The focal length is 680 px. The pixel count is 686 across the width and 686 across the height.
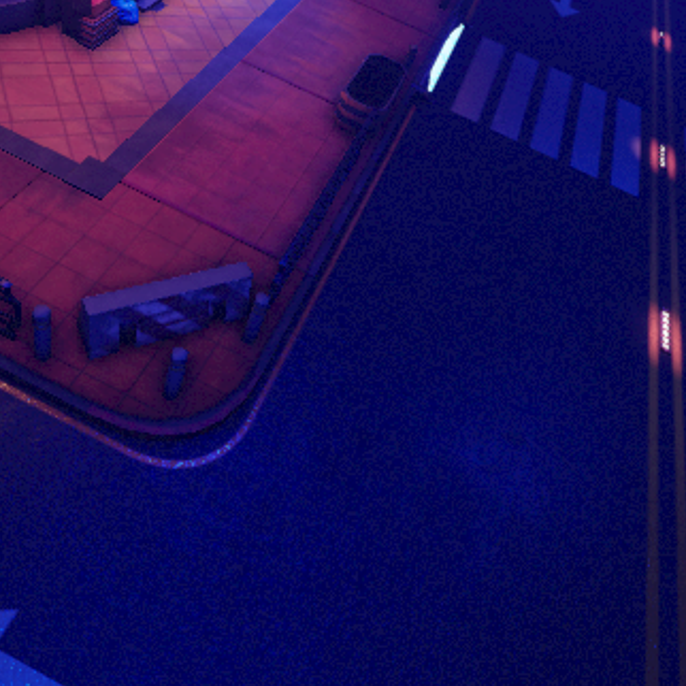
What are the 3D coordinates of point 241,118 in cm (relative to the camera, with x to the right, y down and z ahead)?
(-212, -473, 1355)

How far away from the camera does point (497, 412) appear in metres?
11.6

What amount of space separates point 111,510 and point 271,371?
305 cm

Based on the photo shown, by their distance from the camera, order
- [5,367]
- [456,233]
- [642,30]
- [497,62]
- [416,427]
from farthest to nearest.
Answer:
[642,30] > [497,62] > [456,233] > [416,427] > [5,367]

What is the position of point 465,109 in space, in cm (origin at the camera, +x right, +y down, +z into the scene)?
(306, -593, 1659)

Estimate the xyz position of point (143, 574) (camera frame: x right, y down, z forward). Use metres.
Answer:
(-2.42, 2.69, 8.59)

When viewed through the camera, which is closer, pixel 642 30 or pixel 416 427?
pixel 416 427

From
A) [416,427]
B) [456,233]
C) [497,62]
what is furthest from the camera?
[497,62]

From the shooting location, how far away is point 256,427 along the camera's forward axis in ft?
33.1

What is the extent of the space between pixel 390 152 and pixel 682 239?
7.16m

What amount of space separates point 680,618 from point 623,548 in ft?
3.54

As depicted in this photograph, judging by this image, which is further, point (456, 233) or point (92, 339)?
point (456, 233)

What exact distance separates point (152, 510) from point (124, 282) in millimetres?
3533

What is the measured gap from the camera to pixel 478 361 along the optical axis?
39.7 feet

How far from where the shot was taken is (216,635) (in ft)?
27.9

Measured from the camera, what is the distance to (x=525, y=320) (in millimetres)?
12996

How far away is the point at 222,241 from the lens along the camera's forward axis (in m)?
11.6

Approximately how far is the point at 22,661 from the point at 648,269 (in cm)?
1338

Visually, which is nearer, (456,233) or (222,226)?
(222,226)

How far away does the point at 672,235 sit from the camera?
52.7ft

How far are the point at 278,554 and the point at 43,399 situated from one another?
12.3 ft

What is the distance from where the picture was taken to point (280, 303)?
11.2 meters

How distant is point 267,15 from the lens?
16030mm
